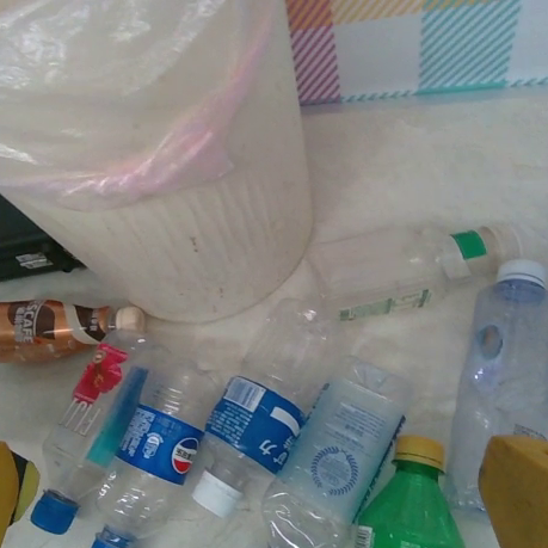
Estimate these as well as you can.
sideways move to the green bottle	3.6 in right
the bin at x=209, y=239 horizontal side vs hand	left
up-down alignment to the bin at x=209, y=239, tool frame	1.7 in down
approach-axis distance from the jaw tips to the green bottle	4.2 in
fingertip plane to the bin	9.6 in
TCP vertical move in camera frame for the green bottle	down
